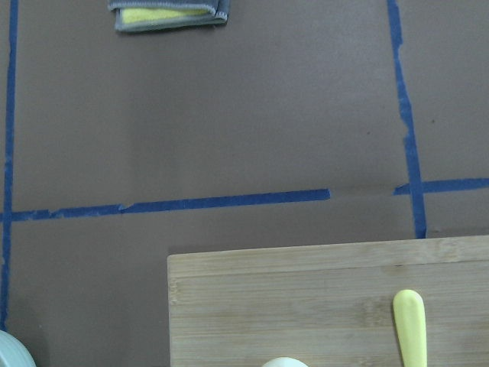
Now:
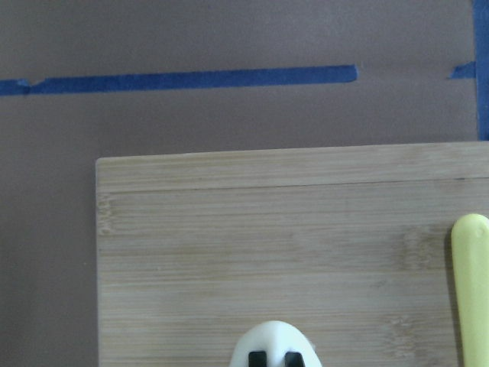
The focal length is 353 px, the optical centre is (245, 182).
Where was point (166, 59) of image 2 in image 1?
[208, 188]
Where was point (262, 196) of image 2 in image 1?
[270, 278]
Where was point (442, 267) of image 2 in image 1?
[389, 325]
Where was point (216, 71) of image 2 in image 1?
[240, 195]
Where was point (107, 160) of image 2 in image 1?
[174, 256]
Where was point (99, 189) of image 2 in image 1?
[170, 276]
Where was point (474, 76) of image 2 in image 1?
[409, 193]
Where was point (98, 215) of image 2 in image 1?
[170, 292]
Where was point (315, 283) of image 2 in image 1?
[307, 335]
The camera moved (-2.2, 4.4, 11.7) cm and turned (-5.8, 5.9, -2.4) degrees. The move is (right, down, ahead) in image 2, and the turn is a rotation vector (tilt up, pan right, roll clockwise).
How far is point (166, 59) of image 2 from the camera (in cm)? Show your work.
Match in image 1: (208, 188)
Lens distortion: small
Corrected for the turn = (208, 188) rotated by (5.8, -5.9, 2.4) degrees = (171, 150)
Shift in y = 150 − 59 = 91 px
Pixels from centre = 150 − 182 = -32 px
Depth = (focal length × move down − pixels from centre × move ahead) ÷ shift = (353 × 4.4 − (-32) × 11.7) ÷ 91 = (1553.2 − (-374.4)) ÷ 91 = 1927.6 ÷ 91 = 21.2 cm
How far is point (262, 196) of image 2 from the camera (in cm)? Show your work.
Match in image 1: (270, 278)
Lens distortion: small
Corrected for the turn = (270, 278) rotated by (5.8, -5.9, 2.4) degrees = (230, 241)
Shift in y = 241 − 196 = 45 px
Pixels from centre = 241 − 182 = 59 px
Depth = (focal length × move down − pixels from centre × move ahead) ÷ shift = (353 × 4.4 − 59 × 11.7) ÷ 45 = (1553.2 − 690.3) ÷ 45 = 862.9 ÷ 45 = 19.2 cm
